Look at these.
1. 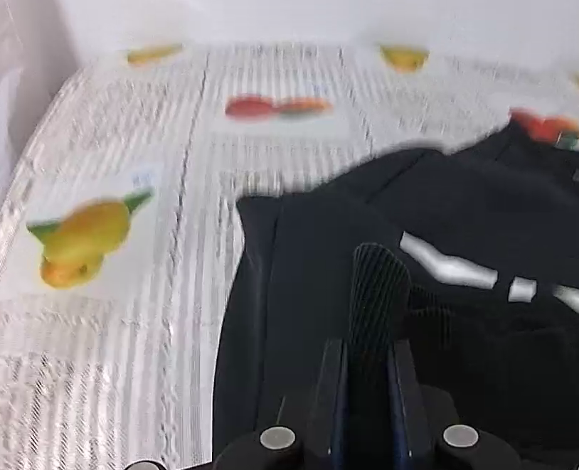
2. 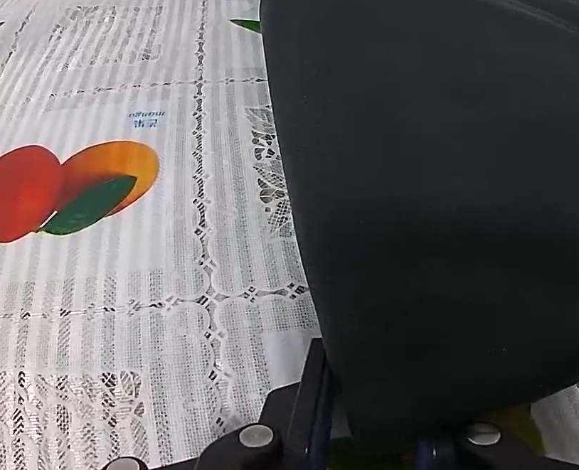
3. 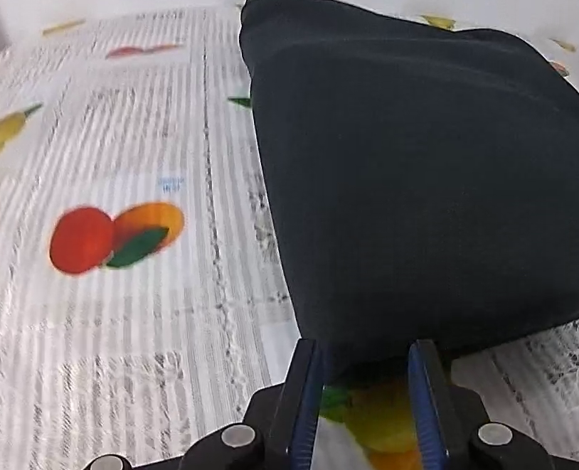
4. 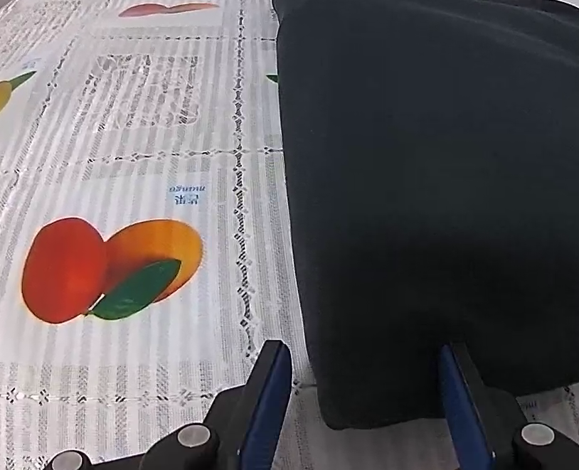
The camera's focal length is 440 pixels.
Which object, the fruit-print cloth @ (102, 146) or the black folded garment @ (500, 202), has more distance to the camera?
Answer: fruit-print cloth
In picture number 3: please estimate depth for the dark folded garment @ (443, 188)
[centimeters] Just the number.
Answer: 19.0
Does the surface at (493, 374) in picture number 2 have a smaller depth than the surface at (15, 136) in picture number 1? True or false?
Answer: true
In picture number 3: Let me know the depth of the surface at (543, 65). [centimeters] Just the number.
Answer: 29.9
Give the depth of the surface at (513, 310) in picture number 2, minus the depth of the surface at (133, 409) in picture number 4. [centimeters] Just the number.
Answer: -4.5
